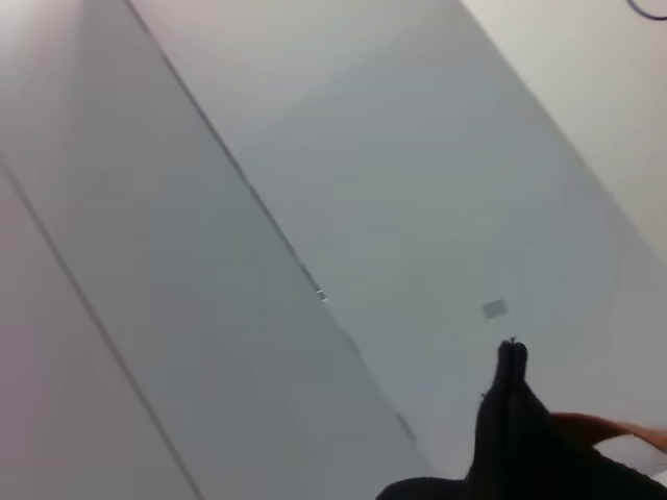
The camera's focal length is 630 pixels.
**Tell me the distance from the viewpoint to pixel (x=639, y=295).**
~792 mm

**I need to know: is pixel (x=393, y=194) over 1400 mm from the camera?**
no

**Is pixel (x=31, y=416) in front of pixel (x=416, y=217), as seen from the camera?**
yes

**how far between pixel (x=106, y=428) and pixel (x=639, y=295)**
~632 mm

**Which one is more distant from the lens: pixel (x=106, y=428) or pixel (x=298, y=186)?**
pixel (x=298, y=186)

**need distance pixel (x=393, y=194) to pixel (x=416, y=217)**
~46 mm

**What is the distance between the camera and pixel (x=361, y=154)?**
~897 mm

**Say how far pixel (x=361, y=154) is from pixel (x=298, y=186).**
~104 mm

